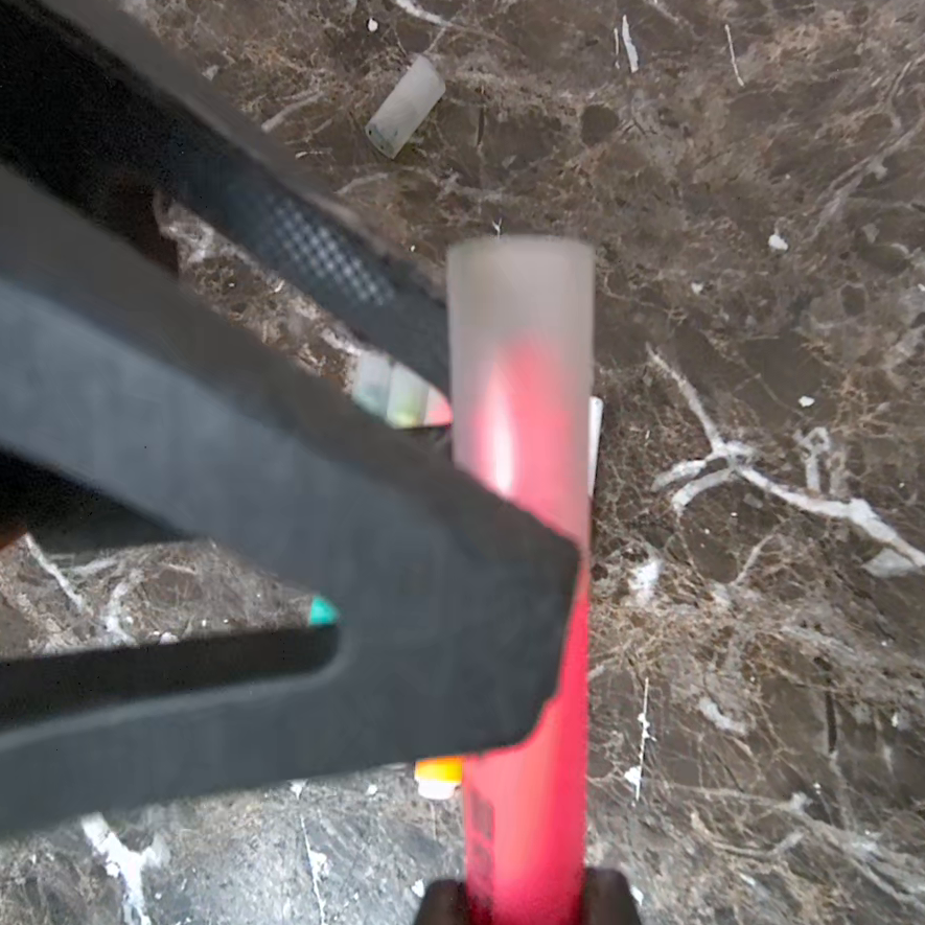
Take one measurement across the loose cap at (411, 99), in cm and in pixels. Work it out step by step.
Physical size ≈ 3.9 cm
Edge pixels: (377, 148), (435, 67)
Apparent size = sqrt((435 - 377)^2 + (148 - 67)^2) = 100 px
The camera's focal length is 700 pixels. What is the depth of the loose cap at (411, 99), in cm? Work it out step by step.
Distance from the camera = focal length * physical size / apparent size = 700 * 3.9 / 100 = 27.3 cm
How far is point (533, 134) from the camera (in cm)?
28.3
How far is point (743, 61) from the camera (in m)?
0.27
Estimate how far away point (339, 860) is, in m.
0.24
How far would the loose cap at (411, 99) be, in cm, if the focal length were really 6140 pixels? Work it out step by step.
Distance from the camera = focal length * physical size / apparent size = 6140 * 3.9 / 100 = 239.5 cm
